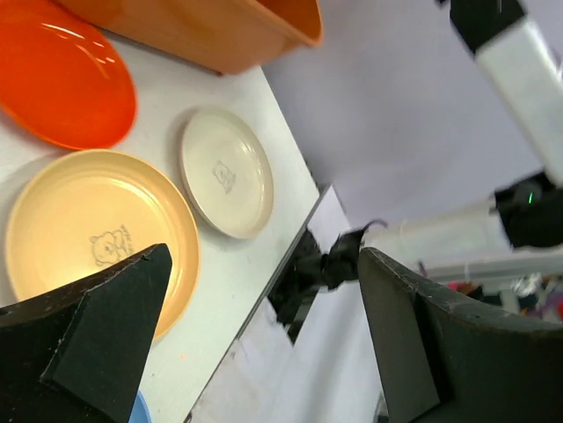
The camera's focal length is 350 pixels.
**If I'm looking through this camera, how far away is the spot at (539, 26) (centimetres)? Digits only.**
52

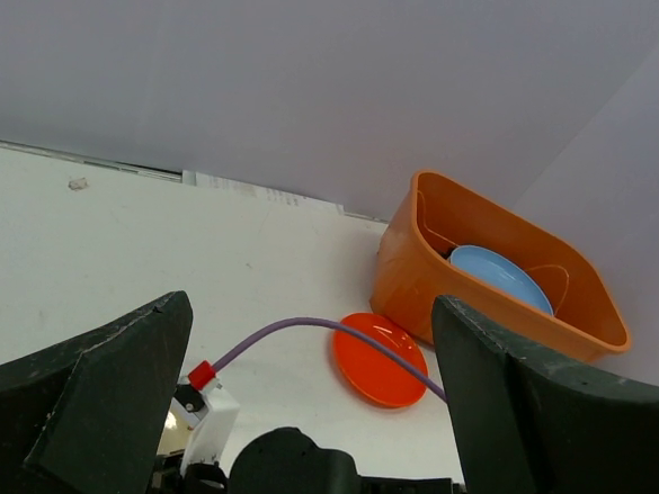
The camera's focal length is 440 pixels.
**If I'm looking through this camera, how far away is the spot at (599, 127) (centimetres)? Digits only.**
89

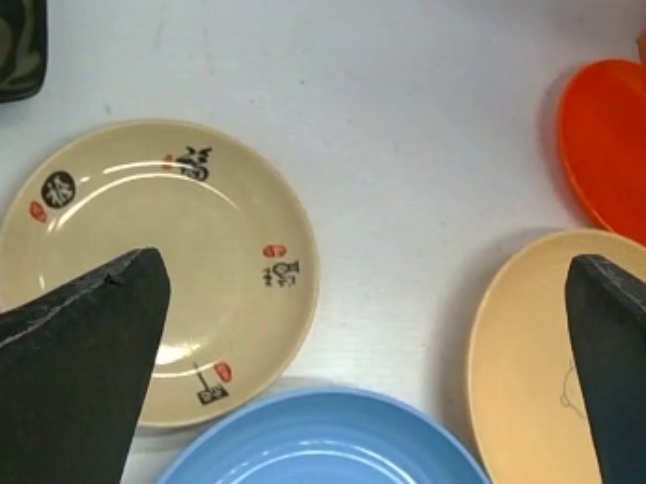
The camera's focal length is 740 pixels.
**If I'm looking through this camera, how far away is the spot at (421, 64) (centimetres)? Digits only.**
47

